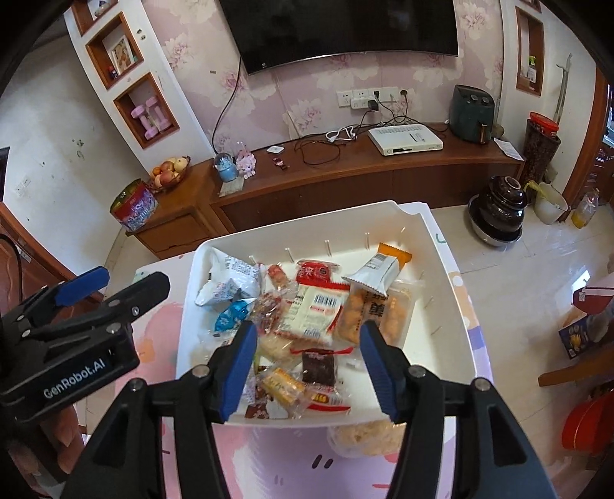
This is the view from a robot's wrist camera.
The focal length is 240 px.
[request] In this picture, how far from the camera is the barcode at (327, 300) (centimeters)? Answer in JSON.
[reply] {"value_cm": 27.9}
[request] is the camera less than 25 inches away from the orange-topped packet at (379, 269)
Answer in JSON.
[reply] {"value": true}
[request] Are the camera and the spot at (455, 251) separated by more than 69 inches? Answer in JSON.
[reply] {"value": false}
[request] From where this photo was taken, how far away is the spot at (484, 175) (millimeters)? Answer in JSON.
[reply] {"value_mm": 913}
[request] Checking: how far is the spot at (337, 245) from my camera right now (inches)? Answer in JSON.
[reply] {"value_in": 13.4}
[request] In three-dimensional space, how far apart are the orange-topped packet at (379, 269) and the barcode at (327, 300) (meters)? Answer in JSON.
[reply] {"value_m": 0.072}
